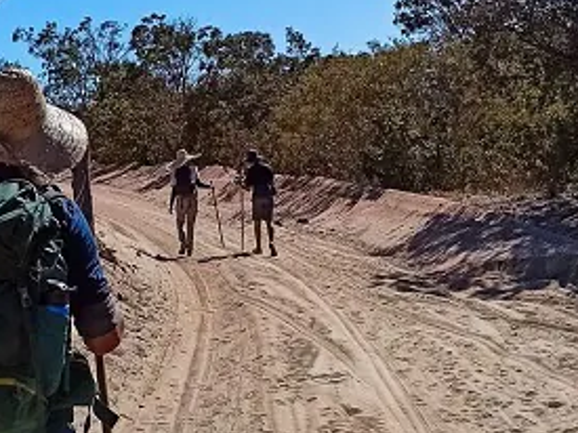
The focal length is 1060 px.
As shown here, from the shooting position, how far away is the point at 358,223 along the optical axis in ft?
73.2

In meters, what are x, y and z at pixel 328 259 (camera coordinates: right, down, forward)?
(0.65, 0.71, 17.66)

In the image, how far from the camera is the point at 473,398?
8487 mm

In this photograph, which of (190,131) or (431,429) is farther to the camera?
(190,131)

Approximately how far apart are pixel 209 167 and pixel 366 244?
19.2m

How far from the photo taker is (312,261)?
1714 cm

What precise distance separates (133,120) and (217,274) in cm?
3118

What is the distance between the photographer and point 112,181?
142 feet

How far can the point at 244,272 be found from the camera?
15722mm

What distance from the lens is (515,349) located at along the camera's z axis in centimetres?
1032

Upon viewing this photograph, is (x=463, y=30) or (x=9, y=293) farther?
(x=463, y=30)

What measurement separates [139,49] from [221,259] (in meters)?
39.2

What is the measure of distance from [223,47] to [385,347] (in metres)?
39.8

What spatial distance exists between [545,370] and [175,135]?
35619mm

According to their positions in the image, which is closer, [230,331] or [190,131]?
[230,331]

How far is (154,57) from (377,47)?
22882 mm

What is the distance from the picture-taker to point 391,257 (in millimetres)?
18363

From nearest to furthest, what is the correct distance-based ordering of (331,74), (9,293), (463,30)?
(9,293) → (463,30) → (331,74)

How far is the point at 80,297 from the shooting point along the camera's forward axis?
3083 mm

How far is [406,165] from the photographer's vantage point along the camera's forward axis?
2499 centimetres

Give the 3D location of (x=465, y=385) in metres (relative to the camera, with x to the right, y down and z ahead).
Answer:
(1.44, 1.38, 8.90)

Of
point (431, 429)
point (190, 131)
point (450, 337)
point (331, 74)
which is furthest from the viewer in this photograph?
point (190, 131)

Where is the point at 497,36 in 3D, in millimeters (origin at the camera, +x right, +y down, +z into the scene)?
(3818, -3312, 19667)
